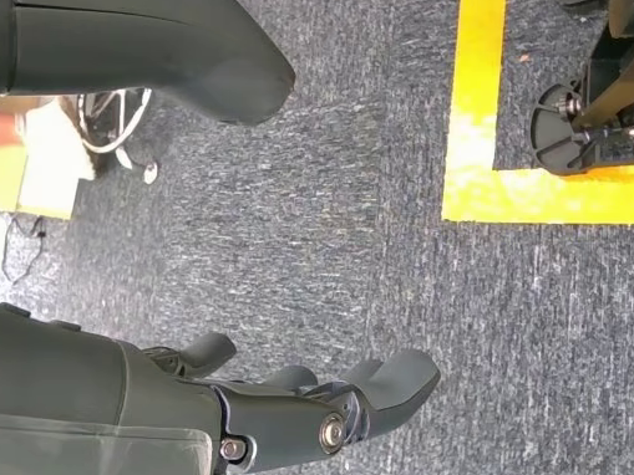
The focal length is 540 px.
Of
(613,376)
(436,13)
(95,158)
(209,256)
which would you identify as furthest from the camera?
(95,158)

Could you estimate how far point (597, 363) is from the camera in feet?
1.96

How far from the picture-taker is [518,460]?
635 mm

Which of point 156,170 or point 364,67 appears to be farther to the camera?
point 156,170

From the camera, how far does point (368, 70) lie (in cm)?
88.2

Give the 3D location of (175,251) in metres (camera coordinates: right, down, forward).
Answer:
(-0.315, 0.032, 1.175)

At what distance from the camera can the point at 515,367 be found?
65.6cm

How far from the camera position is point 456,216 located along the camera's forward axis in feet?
2.42

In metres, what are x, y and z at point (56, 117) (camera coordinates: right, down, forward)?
(-0.713, -0.329, 1.425)

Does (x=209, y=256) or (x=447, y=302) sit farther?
(x=209, y=256)

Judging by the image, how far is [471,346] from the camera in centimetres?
69.5

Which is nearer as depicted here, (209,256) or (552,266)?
(552,266)

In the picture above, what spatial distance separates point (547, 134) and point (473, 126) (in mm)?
110

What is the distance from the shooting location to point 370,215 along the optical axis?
32.82 inches

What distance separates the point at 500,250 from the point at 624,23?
1.209 feet

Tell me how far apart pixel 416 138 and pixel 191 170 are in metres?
0.58

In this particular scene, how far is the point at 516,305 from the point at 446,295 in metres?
0.09

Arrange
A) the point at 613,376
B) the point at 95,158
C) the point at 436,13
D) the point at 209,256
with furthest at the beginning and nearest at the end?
1. the point at 95,158
2. the point at 209,256
3. the point at 436,13
4. the point at 613,376

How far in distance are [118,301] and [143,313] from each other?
0.12 metres

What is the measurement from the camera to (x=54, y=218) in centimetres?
166.5

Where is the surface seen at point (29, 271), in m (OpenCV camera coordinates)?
(-0.959, 0.115, 1.734)

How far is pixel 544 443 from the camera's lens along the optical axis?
62.1 cm

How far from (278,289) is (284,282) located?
0.02 metres
